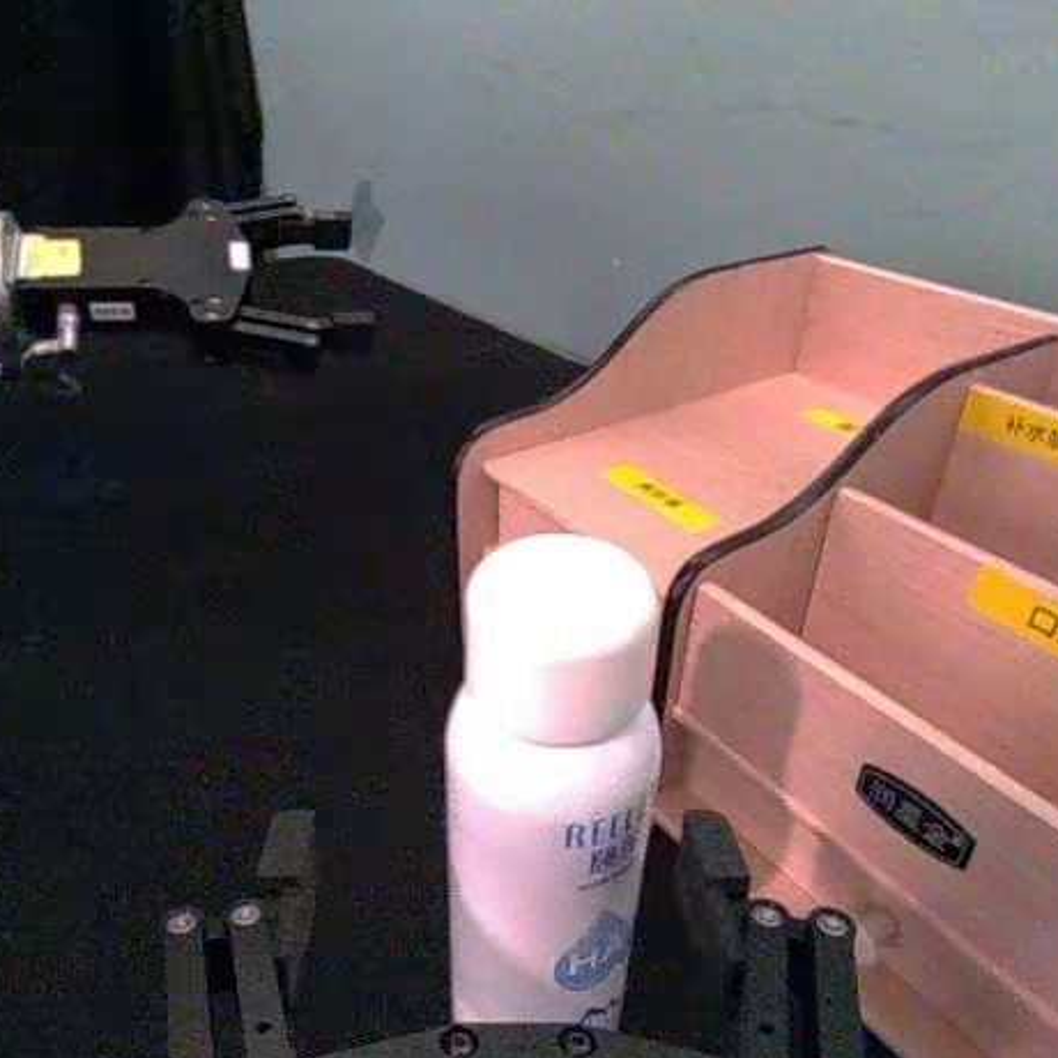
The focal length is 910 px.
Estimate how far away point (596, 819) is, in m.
0.17
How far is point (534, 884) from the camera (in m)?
0.18
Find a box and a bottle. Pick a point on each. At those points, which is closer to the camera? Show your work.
Box: at (831, 622), depth ~ 29.4 cm
Bottle: at (555, 780), depth ~ 16.7 cm
Comparison: 16.7 < 29.4
Answer: bottle
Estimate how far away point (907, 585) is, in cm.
26.5
